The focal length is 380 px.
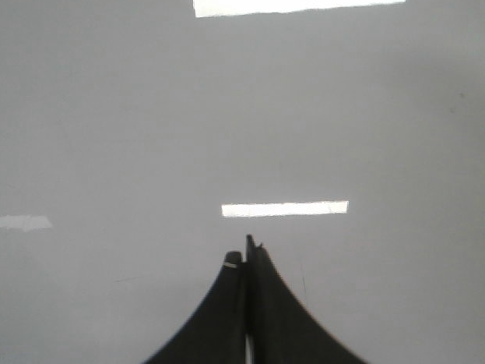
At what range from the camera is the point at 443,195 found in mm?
379

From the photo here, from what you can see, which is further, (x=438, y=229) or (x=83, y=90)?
(x=83, y=90)

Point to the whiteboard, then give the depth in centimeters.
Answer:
(112, 113), 40.2 centimeters

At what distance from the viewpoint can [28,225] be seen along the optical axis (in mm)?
386

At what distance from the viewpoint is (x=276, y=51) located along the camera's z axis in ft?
1.336

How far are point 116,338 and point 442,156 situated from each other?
1.185 feet

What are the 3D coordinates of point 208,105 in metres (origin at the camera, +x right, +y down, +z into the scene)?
(-0.036, -0.080, 0.400)

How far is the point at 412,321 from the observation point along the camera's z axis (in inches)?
14.22

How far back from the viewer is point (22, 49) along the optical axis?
16.36 inches

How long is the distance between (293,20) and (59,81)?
25.9cm

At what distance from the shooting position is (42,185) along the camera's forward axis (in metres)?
0.392

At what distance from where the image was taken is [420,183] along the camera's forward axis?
381 mm

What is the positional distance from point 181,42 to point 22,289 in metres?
0.295

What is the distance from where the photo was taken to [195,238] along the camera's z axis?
379mm

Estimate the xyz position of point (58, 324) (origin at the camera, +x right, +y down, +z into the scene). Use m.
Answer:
(-0.175, 0.135, 0.370)

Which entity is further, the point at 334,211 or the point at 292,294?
the point at 334,211

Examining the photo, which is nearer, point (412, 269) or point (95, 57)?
point (412, 269)

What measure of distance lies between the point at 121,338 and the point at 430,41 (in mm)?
429
